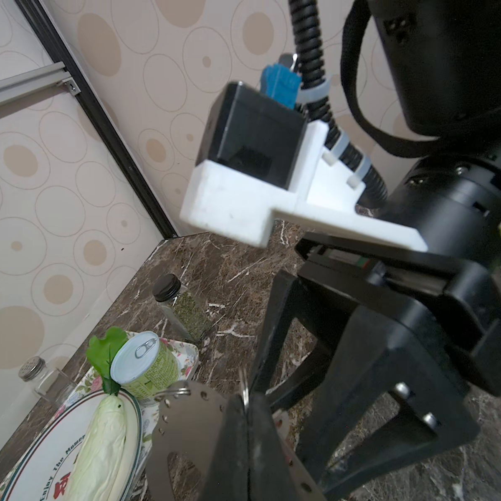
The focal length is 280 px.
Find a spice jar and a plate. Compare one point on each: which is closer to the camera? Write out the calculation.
Spice jar: at (183, 308), depth ≈ 42.1 cm
Plate: at (41, 475), depth ≈ 36.6 cm
Comparison: 36.6 < 42.1
Closer to the camera: plate
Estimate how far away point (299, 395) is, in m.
0.159
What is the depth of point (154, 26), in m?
0.541
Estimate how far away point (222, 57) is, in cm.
53.6
